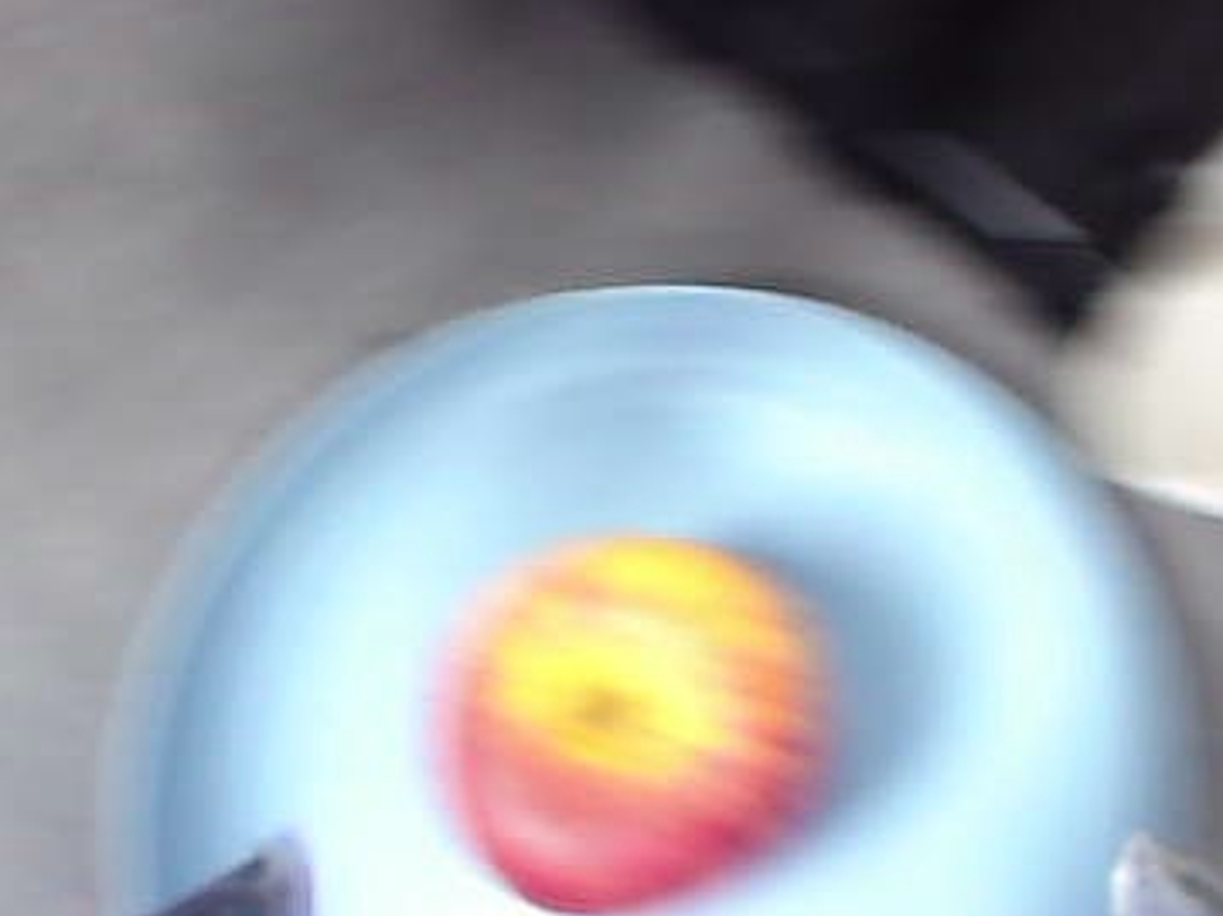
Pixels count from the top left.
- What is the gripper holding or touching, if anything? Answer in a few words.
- Nothing that can be seen
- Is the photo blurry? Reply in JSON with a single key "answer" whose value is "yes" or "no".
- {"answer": "yes"}
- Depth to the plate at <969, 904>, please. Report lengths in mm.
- 297 mm
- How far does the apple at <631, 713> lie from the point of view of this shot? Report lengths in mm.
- 251 mm
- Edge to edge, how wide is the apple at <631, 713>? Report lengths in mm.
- 65 mm
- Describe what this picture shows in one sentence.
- A blurry view shows a red-and-yellow apple in a light blue round dish on a grey surface, with the tips of a gripper at the bottom and a dark object at the upper right.
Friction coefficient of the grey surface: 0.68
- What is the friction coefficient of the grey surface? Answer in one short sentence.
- The friction coefficient of the grey surface is 0.68.
